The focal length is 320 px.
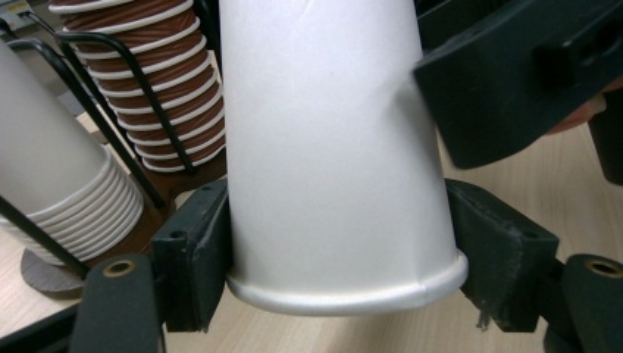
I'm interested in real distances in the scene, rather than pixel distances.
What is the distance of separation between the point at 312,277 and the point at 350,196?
1.9cm

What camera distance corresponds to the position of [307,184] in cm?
6.7

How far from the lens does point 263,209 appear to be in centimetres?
7.2

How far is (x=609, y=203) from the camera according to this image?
200 mm

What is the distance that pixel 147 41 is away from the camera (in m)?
0.20

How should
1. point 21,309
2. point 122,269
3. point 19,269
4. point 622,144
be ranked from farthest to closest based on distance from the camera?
point 19,269 → point 21,309 → point 622,144 → point 122,269

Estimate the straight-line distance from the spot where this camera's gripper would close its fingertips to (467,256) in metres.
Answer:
0.05

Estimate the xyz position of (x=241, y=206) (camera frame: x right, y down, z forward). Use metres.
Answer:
(-0.017, 0.007, 0.077)

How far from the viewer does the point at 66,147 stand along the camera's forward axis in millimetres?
184

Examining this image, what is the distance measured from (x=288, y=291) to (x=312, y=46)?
0.05 m

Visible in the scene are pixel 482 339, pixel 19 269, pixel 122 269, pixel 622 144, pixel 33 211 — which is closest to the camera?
pixel 122 269

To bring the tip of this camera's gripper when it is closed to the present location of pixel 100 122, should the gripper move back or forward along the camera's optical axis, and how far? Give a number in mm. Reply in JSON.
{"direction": "forward", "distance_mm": 77}

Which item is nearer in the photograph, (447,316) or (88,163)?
(447,316)

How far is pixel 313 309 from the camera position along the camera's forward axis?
6.6cm

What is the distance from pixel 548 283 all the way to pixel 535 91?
0.04 metres

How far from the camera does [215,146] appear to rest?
26.8 centimetres

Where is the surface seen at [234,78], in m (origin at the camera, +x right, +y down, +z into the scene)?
(-0.019, -0.024, 0.078)

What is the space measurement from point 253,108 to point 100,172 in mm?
178

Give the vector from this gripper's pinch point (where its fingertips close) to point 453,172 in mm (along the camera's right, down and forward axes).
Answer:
(98, -11, 127)

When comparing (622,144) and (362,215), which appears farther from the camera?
(622,144)

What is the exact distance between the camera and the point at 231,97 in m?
0.08

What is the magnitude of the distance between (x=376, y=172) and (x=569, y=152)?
25.0 centimetres

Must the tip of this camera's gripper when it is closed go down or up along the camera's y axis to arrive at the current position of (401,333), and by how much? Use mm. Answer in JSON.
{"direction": "down", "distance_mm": 72}

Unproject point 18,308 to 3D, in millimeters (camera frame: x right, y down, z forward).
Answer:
(-191, 85, 207)

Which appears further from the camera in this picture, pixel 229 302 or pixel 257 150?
pixel 229 302

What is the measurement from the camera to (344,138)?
0.07m

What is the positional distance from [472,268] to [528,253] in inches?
0.64
